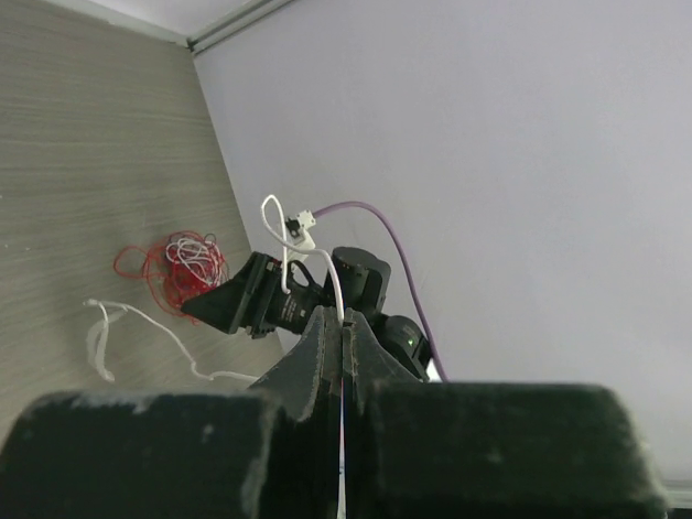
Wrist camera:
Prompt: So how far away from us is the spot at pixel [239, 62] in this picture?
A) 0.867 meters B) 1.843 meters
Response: A) 0.867 meters

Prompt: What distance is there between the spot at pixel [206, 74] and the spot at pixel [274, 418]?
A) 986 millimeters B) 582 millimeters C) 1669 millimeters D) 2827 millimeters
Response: A) 986 millimeters

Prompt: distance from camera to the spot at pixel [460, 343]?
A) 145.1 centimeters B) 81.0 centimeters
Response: B) 81.0 centimeters

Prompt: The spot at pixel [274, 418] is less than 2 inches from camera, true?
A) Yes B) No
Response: A) Yes

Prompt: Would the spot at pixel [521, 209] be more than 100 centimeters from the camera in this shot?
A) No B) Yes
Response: A) No

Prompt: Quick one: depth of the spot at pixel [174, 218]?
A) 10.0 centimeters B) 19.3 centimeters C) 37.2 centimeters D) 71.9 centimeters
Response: D) 71.9 centimeters

